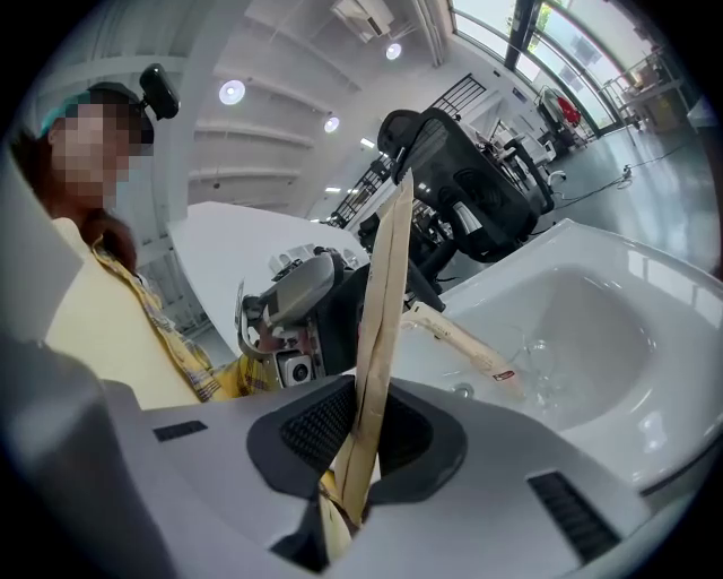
* **pixel (246, 338) range from camera:** 14.3 centimeters
* **pixel (271, 267) depth from viewpoint:** 246.1 centimeters
* **pixel (449, 178) distance from lens:** 67.0 centimeters
